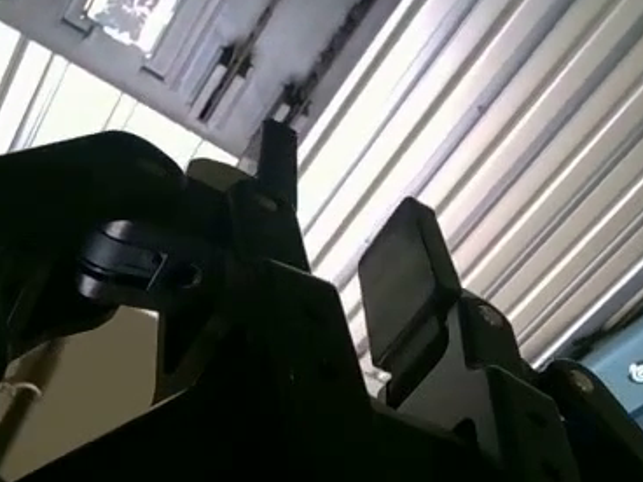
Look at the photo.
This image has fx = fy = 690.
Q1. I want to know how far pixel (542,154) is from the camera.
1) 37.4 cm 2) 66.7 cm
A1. 1

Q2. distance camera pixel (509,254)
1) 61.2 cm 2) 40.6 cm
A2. 2

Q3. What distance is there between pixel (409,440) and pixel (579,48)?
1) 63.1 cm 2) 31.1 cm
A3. 2

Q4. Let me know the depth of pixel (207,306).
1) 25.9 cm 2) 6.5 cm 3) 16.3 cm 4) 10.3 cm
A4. 4

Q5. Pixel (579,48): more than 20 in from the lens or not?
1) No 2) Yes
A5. 1

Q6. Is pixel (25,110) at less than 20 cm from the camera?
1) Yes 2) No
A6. 2

